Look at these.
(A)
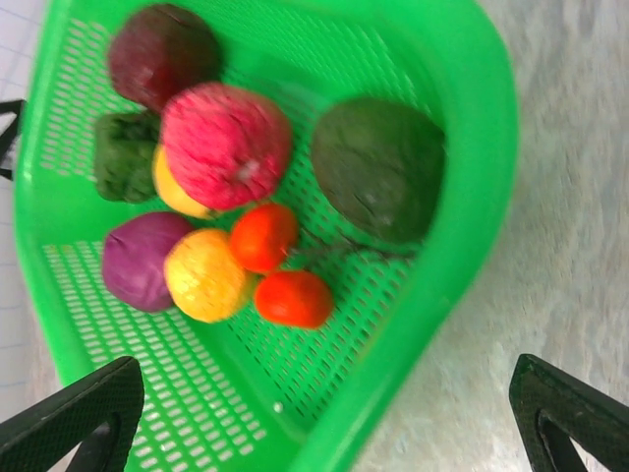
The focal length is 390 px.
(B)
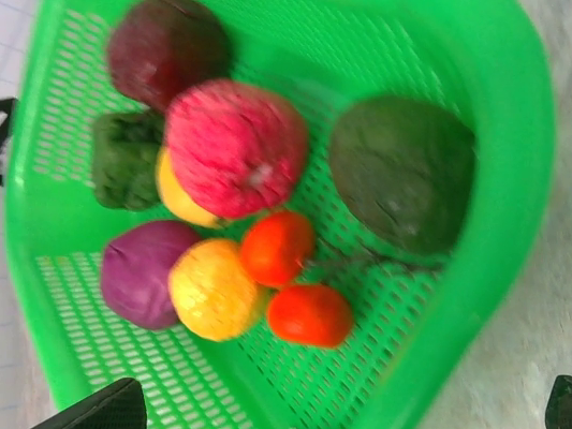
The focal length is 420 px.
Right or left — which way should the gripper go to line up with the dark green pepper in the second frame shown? left
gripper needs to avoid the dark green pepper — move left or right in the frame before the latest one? right
